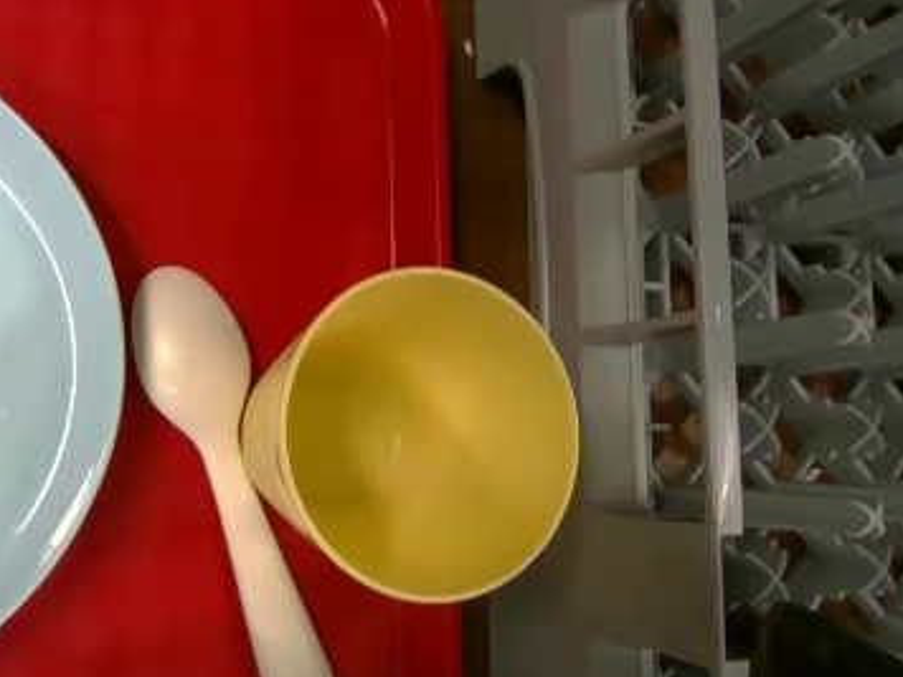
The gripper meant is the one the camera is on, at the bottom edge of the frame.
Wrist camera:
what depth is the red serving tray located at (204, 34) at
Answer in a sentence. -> The red serving tray located at (204, 34) lies at roughly 10.5 inches from the camera.
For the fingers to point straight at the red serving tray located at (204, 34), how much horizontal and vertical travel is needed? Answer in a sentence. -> You point straight at the red serving tray located at (204, 34) after moving 2.0 inches left and 1.9 inches up.
